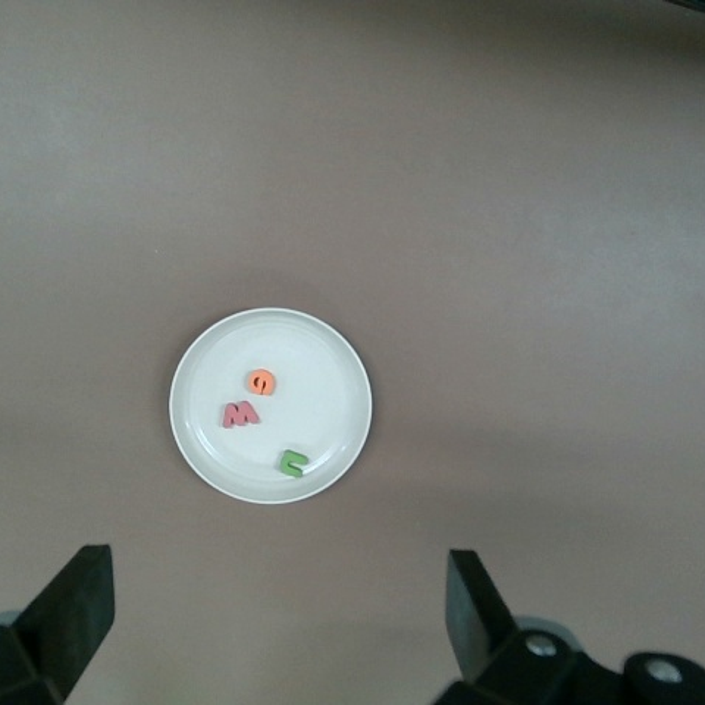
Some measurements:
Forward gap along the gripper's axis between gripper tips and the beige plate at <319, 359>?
about 0.414 meters
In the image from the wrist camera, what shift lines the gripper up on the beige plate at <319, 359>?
right 0.012 meters / up 0.008 meters
